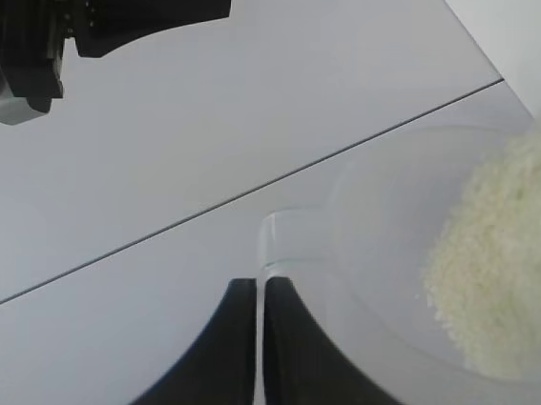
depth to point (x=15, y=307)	414 mm
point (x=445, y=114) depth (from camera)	487 mm
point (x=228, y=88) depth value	502 mm
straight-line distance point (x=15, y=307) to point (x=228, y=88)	280 mm
